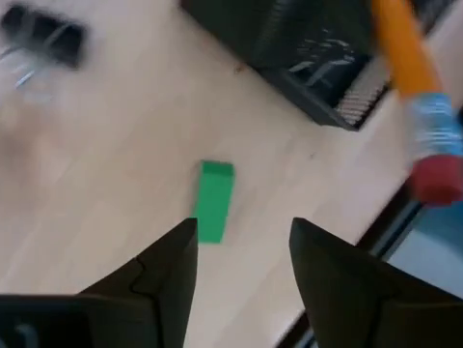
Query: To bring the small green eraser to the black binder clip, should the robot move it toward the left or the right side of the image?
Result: left
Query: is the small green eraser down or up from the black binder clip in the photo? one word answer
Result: down
